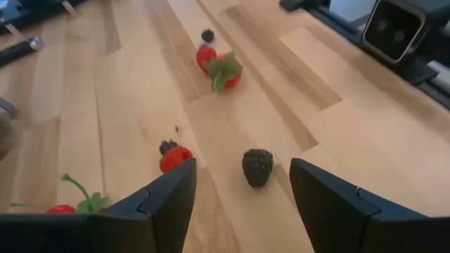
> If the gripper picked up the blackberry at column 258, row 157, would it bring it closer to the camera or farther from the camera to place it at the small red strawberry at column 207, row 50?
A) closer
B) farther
B)
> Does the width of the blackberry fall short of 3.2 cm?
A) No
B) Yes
B)
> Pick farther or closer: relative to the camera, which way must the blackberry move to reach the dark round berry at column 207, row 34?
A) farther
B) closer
A)
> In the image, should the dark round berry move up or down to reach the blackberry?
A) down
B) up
A)
